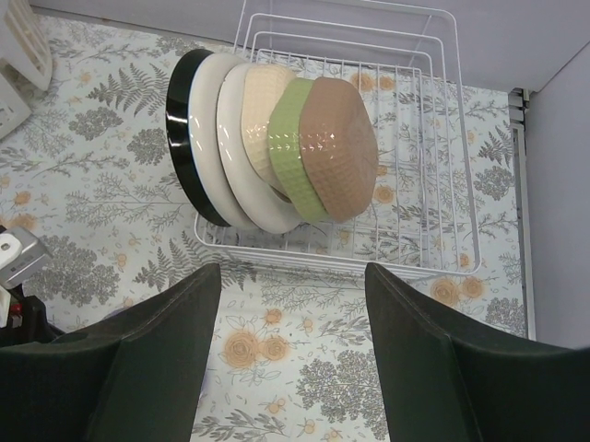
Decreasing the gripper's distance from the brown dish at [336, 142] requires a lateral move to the right.
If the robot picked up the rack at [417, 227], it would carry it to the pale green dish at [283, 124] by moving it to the left in the frame.
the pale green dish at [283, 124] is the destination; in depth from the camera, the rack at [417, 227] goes closer
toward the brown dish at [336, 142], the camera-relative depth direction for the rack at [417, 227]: closer
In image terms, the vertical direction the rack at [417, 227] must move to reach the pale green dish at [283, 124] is up.
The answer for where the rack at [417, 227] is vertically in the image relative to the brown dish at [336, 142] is down.
